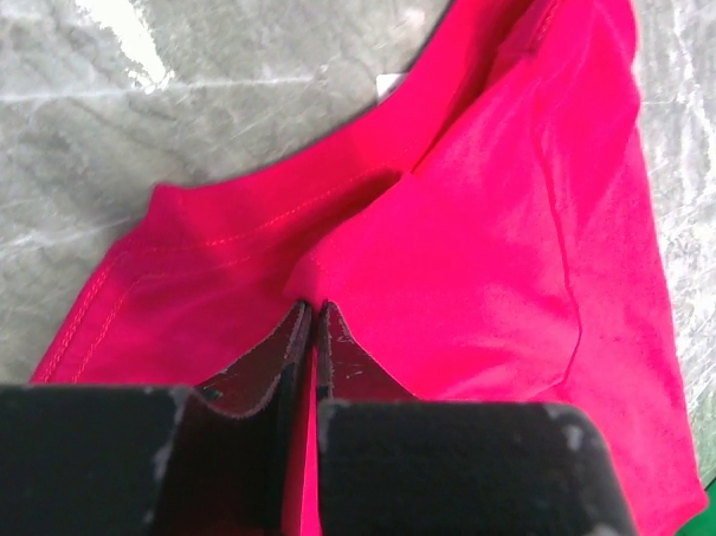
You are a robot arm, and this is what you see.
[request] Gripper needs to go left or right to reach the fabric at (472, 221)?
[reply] Right!
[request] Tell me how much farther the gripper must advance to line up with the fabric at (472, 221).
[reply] Around 5.4 centimeters to go.
